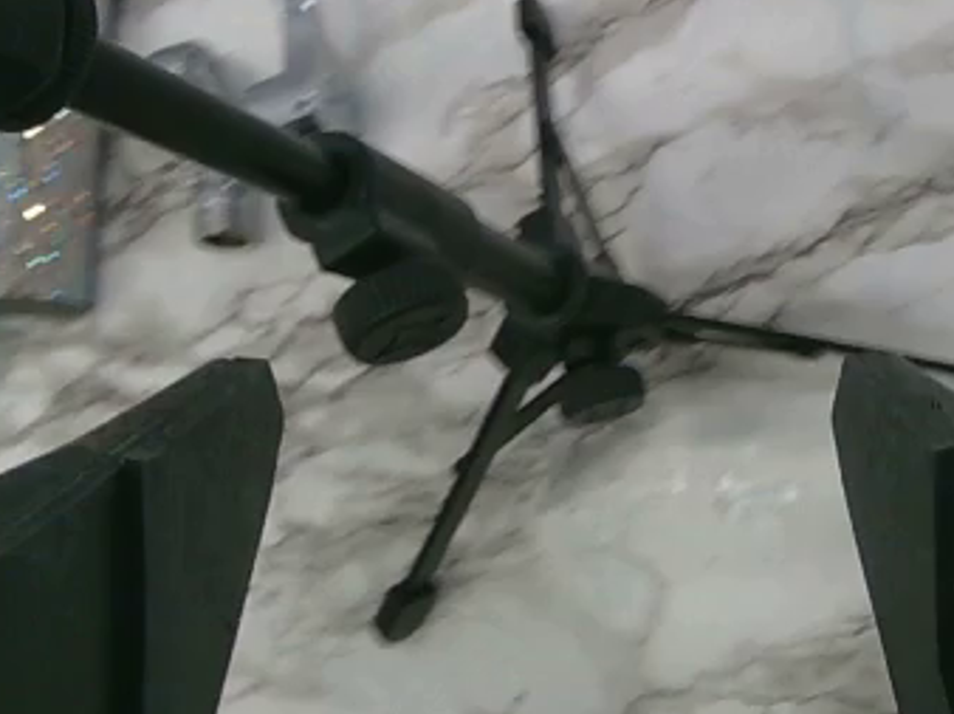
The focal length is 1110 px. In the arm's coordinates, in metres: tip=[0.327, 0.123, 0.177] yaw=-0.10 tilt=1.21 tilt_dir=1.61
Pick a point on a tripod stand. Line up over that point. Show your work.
Tripod stand: at (551, 351)
Going straight down, the gripper lands at: (793, 486)
Gap right in the image ≈ -0.045 m
Gap up in the image ≈ 0.030 m
Image right, in the arm's axes = (cos(yaw), sin(yaw)) = (cos(-0.10), sin(-0.10)) = (0.995, -0.100)
Image up, in the arm's axes = (-sin(yaw), cos(yaw)) = (0.100, 0.995)
Move = gap right × image right + gap up × image up = -0.045 × (0.995, -0.100) + 0.030 × (0.100, 0.995) = (-0.042, 0.034) m
Goal = tip + move = (0.327, 0.123) + (-0.042, 0.034) = (0.285, 0.157) m
Length of the move = √((-0.042)² + 0.034²) = 0.054 m
Lined up before the move (within 0.02 m)? 0.054 ≥ 0.02, so no
